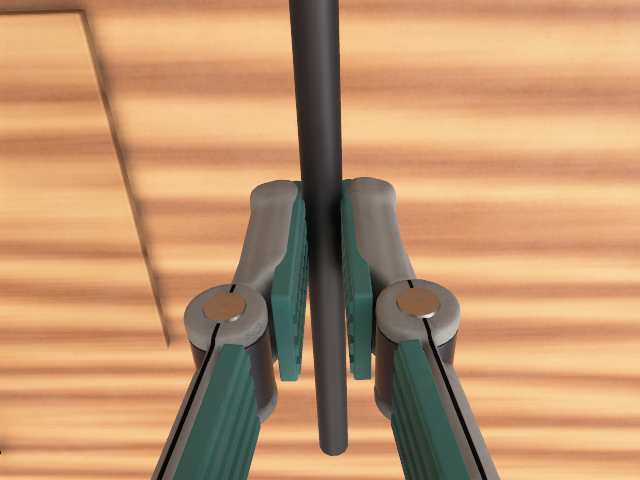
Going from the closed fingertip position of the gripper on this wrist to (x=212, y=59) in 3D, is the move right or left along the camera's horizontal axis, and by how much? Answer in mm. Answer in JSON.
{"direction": "left", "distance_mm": 61}

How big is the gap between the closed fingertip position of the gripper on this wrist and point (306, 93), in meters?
0.038

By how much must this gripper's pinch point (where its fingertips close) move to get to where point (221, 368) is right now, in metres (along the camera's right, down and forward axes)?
(-0.017, 0.018, -0.044)

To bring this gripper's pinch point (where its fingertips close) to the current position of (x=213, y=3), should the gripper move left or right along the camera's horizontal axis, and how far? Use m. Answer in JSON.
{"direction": "left", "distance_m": 0.058}

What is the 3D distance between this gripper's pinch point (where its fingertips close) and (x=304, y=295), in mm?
11

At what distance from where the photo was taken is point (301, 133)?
0.126 m

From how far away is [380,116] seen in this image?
1.114ft

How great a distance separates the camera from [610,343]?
44.7 cm

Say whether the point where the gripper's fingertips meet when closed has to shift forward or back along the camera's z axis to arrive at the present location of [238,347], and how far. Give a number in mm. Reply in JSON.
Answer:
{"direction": "back", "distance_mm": 41}

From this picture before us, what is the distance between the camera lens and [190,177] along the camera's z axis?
0.364m

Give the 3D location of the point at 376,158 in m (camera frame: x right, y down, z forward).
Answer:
(0.035, -0.051, 0.356)

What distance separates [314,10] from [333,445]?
137mm

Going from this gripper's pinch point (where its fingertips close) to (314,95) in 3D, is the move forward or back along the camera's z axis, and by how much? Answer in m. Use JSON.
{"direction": "back", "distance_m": 0.018}

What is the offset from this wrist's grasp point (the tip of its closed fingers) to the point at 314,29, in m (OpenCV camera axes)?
(-0.002, -0.044, -0.025)

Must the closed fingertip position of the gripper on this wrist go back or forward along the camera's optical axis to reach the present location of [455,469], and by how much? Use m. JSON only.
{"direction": "back", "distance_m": 0.060}

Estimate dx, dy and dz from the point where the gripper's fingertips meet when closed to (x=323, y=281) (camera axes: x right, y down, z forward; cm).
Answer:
(0.0, 0.8, 1.1)

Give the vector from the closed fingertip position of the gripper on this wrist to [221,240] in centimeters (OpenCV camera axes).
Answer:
(-6.9, -0.3, 25.6)

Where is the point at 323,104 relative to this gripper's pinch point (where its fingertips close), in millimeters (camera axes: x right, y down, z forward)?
(0, -32, -16)
